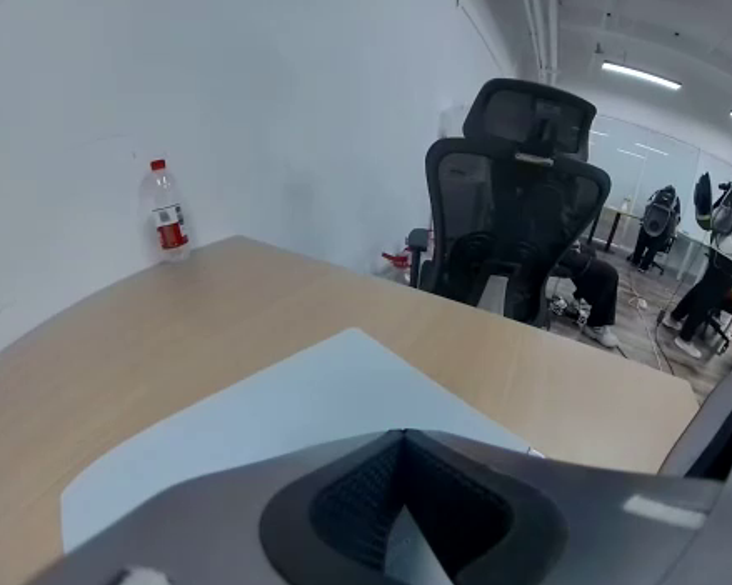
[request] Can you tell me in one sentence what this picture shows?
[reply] It shows a light wooden desk with a pale sheet on it and a plastic bottle by the wall, in an office where people are sitting in the background.
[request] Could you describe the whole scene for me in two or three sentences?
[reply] A light wood desk against a white wall holds a pale sheet and a clear bottle with a red cap, with part of a grey and black device in the foreground. Just past the desk is a black mesh office chair with a headrest, with someone sitting in it. Farther back, there are more people, desks and cables on a grey floor under a bright ceiling light.
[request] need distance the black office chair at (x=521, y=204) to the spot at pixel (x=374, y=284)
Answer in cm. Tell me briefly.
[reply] About 51.2 centimetres apart.
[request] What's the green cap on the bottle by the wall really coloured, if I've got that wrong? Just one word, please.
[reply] Red
